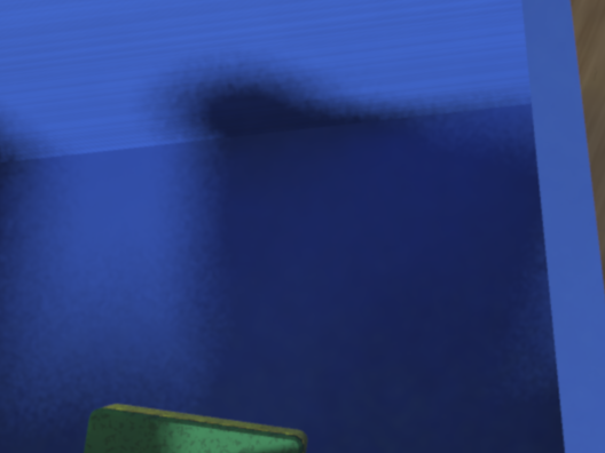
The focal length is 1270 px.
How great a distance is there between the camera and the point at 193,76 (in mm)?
464

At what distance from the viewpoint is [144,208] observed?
1.633 feet

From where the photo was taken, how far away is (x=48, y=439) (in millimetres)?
464

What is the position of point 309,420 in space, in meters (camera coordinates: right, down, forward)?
(0.003, 0.068, 0.445)

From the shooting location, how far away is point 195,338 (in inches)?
18.45

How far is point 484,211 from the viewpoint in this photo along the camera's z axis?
1.526 ft

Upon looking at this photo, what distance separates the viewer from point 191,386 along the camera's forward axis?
46.1 cm

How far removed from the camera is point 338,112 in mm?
487

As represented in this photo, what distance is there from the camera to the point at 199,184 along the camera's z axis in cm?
49.7

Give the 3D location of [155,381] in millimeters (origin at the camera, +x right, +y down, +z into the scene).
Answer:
(-53, 56, 465)

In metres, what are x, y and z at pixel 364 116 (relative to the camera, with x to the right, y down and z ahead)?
(0.024, -0.043, 0.489)

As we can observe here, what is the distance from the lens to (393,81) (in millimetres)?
467

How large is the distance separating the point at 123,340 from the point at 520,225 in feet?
0.500
